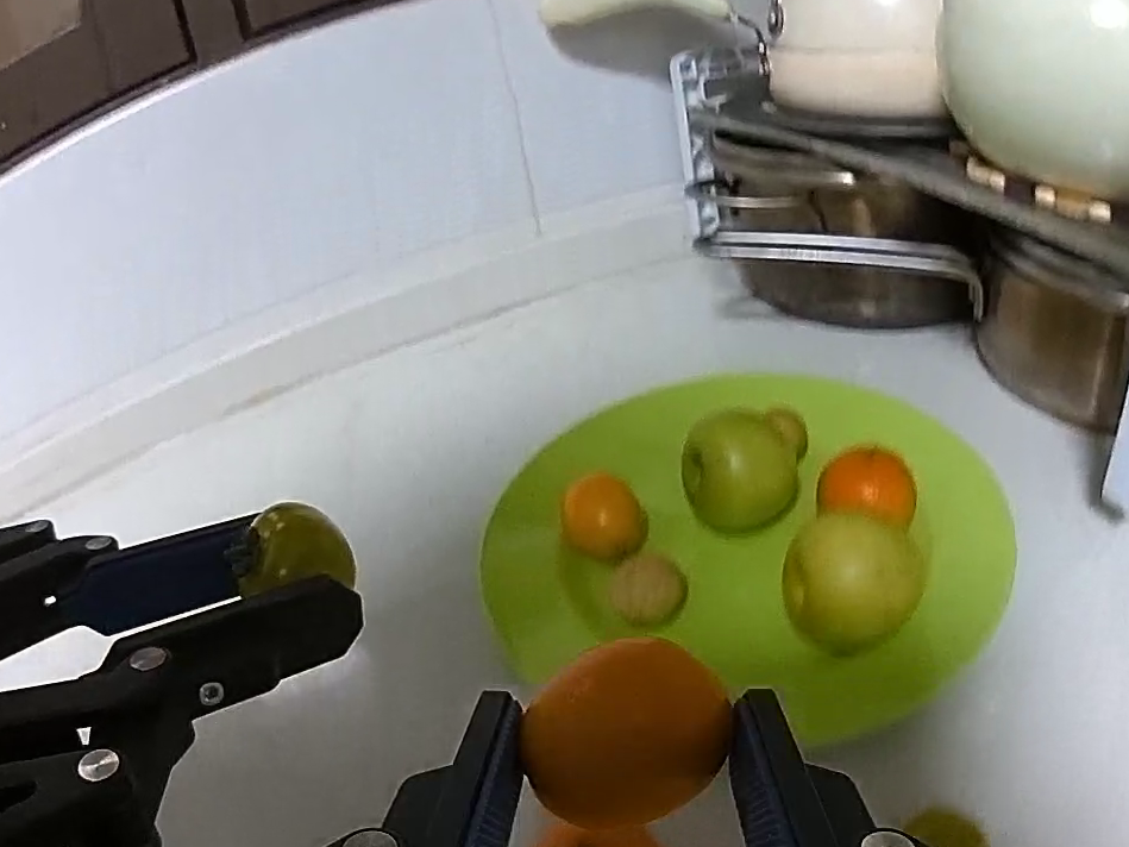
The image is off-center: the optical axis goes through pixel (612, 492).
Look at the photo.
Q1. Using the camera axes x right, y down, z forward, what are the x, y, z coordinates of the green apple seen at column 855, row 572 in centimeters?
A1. (7.5, 2.0, 23.2)

